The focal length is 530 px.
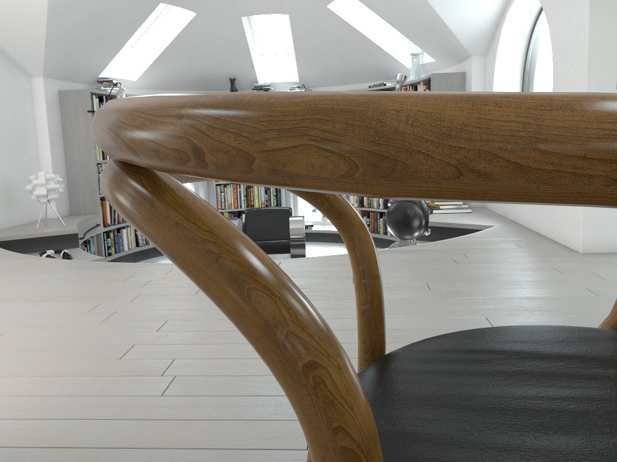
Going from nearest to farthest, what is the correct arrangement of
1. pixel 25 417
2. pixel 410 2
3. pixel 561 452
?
pixel 561 452
pixel 25 417
pixel 410 2

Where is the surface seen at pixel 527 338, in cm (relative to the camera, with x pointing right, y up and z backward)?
(23, -13, -55)

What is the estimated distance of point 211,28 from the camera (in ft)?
21.2

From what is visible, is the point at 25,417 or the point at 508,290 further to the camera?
the point at 508,290

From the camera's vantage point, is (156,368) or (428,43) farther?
(428,43)

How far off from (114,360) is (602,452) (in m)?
1.70

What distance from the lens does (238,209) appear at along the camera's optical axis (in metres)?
7.51

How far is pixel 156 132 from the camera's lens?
0.64ft

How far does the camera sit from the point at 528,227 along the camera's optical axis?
4.04m

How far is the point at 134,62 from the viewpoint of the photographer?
6.73 meters

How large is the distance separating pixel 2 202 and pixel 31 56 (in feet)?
4.70

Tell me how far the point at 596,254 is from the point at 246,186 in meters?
5.15

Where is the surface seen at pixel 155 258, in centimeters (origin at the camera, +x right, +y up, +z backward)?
(-194, -56, -678)

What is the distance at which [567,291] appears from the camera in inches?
93.9

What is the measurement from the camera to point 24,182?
5358mm

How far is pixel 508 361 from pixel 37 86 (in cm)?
603

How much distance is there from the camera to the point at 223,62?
7.07m

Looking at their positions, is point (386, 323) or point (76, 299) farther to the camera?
point (76, 299)

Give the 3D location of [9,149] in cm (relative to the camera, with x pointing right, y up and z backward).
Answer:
(-288, 63, -513)

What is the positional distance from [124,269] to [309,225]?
4.59 meters

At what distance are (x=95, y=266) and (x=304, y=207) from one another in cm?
2724

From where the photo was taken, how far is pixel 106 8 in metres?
5.06

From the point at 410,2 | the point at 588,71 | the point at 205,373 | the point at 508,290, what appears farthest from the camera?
the point at 410,2
